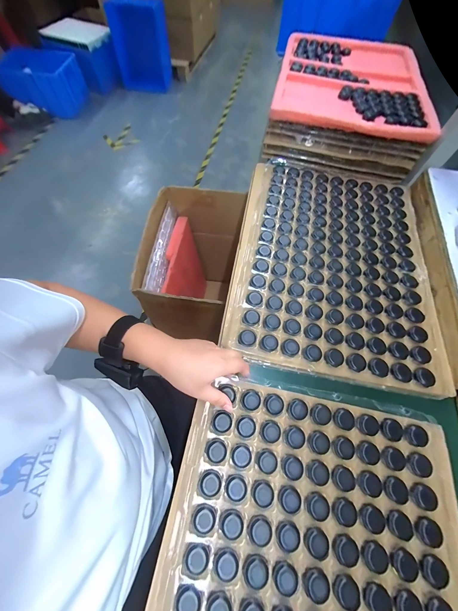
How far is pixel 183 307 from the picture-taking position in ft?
2.113

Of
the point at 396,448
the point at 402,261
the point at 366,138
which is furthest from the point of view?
the point at 366,138

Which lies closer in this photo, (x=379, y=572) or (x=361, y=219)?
(x=379, y=572)

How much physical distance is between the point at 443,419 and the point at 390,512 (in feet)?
0.557

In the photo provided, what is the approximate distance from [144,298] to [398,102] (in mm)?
791

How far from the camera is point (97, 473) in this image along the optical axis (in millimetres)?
204

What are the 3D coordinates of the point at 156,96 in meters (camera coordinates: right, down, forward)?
(-0.647, -1.864, 2.054)

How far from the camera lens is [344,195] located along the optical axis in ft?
1.788

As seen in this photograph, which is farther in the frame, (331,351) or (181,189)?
(181,189)

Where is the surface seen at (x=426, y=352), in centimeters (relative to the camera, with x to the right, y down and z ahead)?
(33.5, 8.0, 39.1)

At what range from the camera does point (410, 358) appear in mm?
387

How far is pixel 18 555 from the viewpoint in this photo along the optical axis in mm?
148

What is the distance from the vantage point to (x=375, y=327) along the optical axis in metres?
0.410

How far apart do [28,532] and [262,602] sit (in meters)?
0.280

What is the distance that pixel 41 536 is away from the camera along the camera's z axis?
0.160 metres

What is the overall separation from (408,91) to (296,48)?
0.341 meters

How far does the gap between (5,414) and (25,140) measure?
2725 mm

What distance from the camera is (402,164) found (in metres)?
0.573

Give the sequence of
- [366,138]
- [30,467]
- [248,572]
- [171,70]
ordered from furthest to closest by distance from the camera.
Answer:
[171,70] > [366,138] > [248,572] > [30,467]

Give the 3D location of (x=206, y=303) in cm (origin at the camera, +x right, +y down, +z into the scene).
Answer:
(-5.9, -0.4, 59.7)

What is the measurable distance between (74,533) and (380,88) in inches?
38.52

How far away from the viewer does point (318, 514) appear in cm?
30.3

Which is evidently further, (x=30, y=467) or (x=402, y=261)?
(x=402, y=261)
